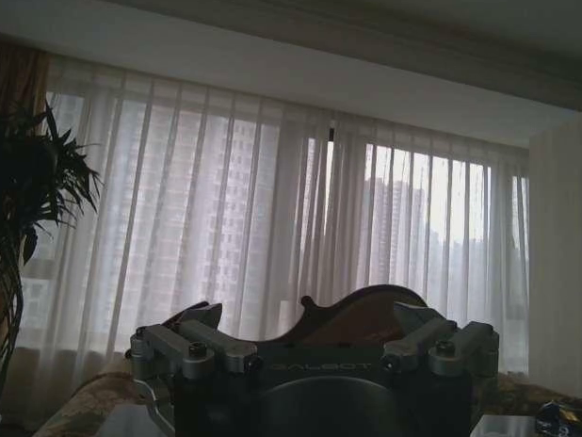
Q1. What's the z-distance of pixel 400,126 from the camera? I need it in m.
A1. around 3.03 m

Q2. need distance pixel 393,214 to pixel 202,299
I need it in m.
A2. around 1.57 m

Q3. I'm trying to figure out how much farther back pixel 393,214 is than pixel 241,77. Any idea? I need it in m.
A3. around 0.57 m

